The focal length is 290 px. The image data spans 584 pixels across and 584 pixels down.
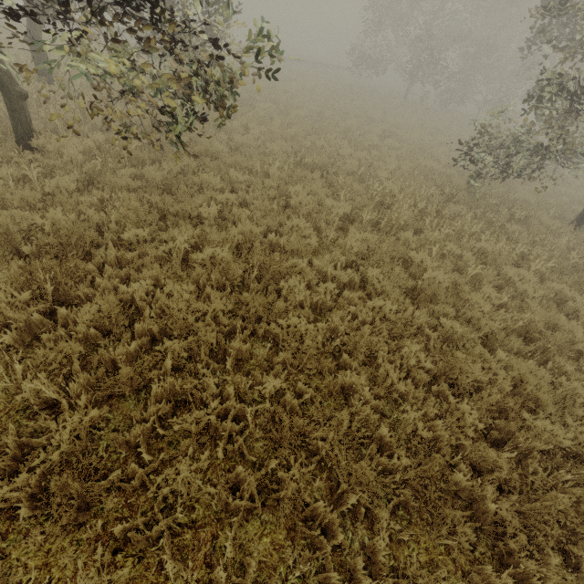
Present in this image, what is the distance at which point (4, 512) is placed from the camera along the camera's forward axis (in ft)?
8.52

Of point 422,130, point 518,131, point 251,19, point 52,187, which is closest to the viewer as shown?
point 52,187

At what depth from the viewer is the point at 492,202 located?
10.7 meters

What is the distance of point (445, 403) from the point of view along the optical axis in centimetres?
405

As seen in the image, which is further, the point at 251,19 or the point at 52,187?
the point at 251,19

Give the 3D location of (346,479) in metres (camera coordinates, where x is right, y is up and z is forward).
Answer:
(0.58, -1.99, 3.11)

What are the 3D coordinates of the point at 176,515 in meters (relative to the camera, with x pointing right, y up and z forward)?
(-1.01, -1.96, 2.56)

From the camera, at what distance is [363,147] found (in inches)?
500

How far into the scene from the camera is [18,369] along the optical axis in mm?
3195

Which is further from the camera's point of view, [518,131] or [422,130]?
[422,130]

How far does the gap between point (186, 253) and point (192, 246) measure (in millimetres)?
254

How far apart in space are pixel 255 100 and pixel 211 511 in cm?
1806

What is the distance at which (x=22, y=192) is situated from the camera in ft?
17.0

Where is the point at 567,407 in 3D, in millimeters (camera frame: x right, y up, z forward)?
(4218, -1770, 4477)

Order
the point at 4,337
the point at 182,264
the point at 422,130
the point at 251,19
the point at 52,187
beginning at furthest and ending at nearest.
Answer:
the point at 251,19 → the point at 422,130 → the point at 52,187 → the point at 182,264 → the point at 4,337

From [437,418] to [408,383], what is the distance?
1.91 feet

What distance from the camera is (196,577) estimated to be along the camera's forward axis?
2.55m

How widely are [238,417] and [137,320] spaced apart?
2060mm

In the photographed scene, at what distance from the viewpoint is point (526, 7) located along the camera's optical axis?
2395 centimetres

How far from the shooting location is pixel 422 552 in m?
3.01

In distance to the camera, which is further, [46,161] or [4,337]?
[46,161]

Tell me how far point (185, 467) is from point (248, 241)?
439 cm
